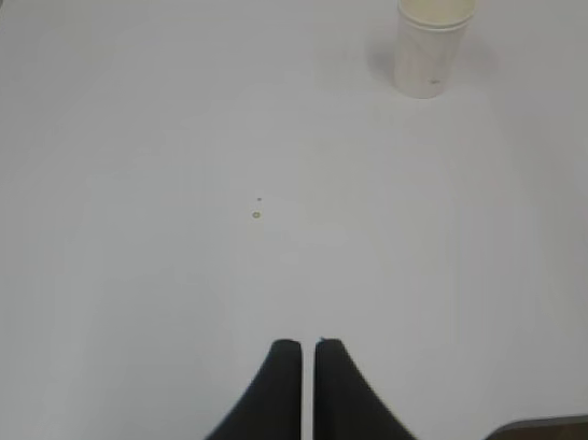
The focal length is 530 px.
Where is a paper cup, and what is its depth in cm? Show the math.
Location: (431, 24)
Edge pixels: (396, 45), (457, 50)
Apparent size = sqrt((457 - 396)**2 + (50 - 45)**2) = 61 px
Actual size ~ 5.6 cm
Distance from the camera = focal length * actual size / apparent size = 530 * 5.6 / 61 = 48.7 cm
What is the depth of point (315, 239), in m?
0.436
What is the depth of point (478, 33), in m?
0.610
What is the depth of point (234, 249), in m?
0.430
